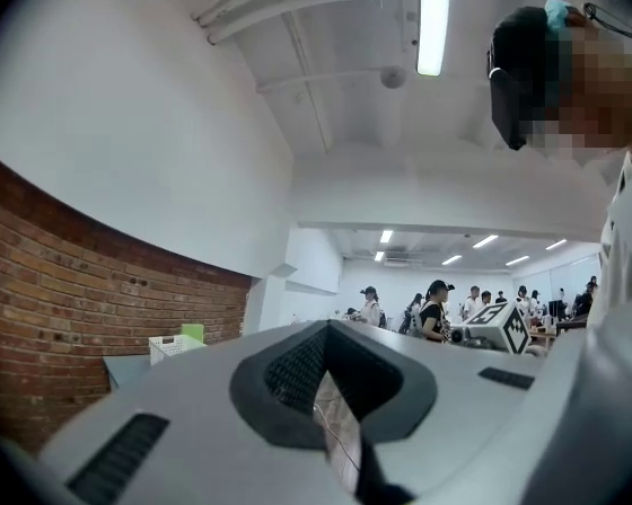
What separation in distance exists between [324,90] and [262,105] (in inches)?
27.18

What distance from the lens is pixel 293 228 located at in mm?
1952

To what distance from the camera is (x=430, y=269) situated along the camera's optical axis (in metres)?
5.51

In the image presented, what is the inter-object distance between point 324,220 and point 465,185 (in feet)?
5.88

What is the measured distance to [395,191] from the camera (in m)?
1.76

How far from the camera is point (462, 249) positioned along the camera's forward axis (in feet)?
14.30

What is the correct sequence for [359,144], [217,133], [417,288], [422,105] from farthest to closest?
1. [417,288]
2. [359,144]
3. [422,105]
4. [217,133]

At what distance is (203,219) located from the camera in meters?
1.04

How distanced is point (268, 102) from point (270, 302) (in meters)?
2.20

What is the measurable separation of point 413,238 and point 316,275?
307.2 cm

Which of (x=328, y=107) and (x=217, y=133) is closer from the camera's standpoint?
(x=217, y=133)

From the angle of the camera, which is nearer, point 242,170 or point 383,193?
point 242,170

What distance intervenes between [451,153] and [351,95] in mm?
1521

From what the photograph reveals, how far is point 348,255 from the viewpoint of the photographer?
600.6 cm

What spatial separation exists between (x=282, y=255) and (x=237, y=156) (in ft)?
3.41

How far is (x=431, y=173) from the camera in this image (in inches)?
66.89

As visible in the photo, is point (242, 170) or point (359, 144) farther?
point (359, 144)

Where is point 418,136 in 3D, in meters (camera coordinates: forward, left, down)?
(1.729, -1.330, -1.507)

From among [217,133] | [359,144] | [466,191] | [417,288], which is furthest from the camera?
[417,288]

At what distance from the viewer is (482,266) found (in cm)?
479.3

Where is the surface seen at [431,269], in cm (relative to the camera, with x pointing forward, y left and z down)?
(550.1, -421.1, 70.2)

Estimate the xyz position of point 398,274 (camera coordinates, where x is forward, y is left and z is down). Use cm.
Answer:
(577.3, -298.0, 83.0)

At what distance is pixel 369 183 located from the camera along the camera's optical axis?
1873 mm
